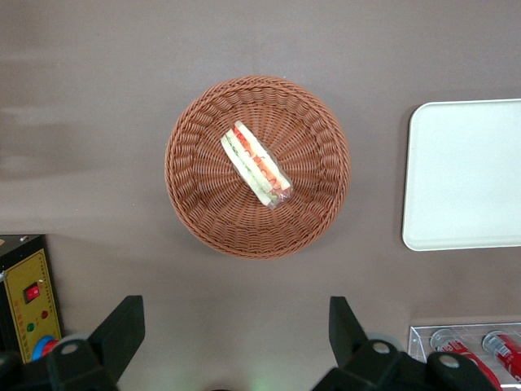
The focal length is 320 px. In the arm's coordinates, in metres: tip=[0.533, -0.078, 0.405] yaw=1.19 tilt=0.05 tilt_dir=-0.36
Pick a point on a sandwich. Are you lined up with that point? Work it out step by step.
Sandwich: at (258, 164)
Where the gripper would land: (252, 193)
Error right in the image ≈ 0.009 m
Error up in the image ≈ 0.039 m
Image right, in the arm's axes = (cos(yaw), sin(yaw)) = (cos(1.19), sin(1.19)) = (0.372, 0.928)
Image up, in the arm's axes = (-sin(yaw), cos(yaw)) = (-0.928, 0.372)
Move = error right * image right + error up * image up = 0.009 * (0.372, 0.928) + 0.039 * (-0.928, 0.372) = (-0.033, 0.023) m
Goal = tip + move = (0.533, -0.078) + (-0.033, 0.023) = (0.500, -0.055) m
Distance to move = sqrt((-0.033)^2 + 0.023^2) = 0.040 m
Lined up (within 0.02 m)? 0.040 >= 0.02, so no
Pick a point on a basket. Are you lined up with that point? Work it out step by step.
Basket: at (195, 204)
Where the gripper would land: (252, 193)
Error right in the image ≈ -0.100 m
Error up in the image ≈ -0.037 m
Image right, in the arm's axes = (cos(yaw), sin(yaw)) = (cos(1.19), sin(1.19)) = (0.372, 0.928)
Image up, in the arm's axes = (-sin(yaw), cos(yaw)) = (-0.928, 0.372)
Move = error right * image right + error up * image up = -0.100 * (0.372, 0.928) + (-0.037) * (-0.928, 0.372) = (-0.003, -0.107) m
Goal = tip + move = (0.533, -0.078) + (-0.003, -0.107) = (0.530, -0.185) m
Distance to move = sqrt((-0.003)^2 + (-0.107)^2) = 0.107 m
Lined up (within 0.02 m)? 0.107 >= 0.02, so no
